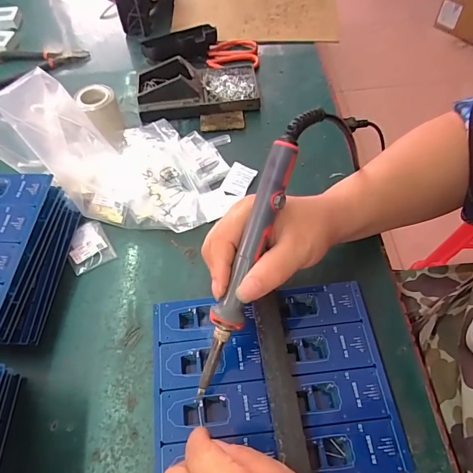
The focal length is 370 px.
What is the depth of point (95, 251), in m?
0.40
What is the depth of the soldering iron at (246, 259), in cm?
27.2
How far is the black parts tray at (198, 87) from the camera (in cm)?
49.5
